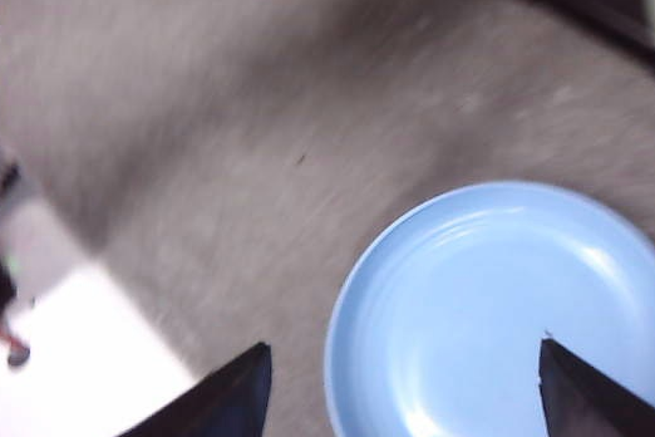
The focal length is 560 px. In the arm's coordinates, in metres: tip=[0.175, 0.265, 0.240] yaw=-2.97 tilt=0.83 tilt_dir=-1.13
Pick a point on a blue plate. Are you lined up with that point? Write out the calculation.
Blue plate: at (447, 308)
Spot straight below the gripper: (508, 435)
Offset right in the picture ~ -0.031 m
Offset up in the picture ~ 0.071 m
Picture right, in the arm's axes = (cos(yaw), sin(yaw)) = (cos(-2.97), sin(-2.97)) = (-0.985, -0.171)
Picture up, in the arm's axes = (-sin(yaw), cos(yaw)) = (0.171, -0.985)
Move = offset right * picture right + offset up * picture up = -0.031 * (-0.985, -0.171) + 0.071 * (0.171, -0.985) = (0.043, -0.065) m
Goal = tip + move = (0.175, 0.265) + (0.043, -0.065) = (0.218, 0.200) m
Distance to move = sqrt(0.043**2 + (-0.065)**2) = 0.078 m
Lined up (within 0.02 m)? 0.078 >= 0.02, so no
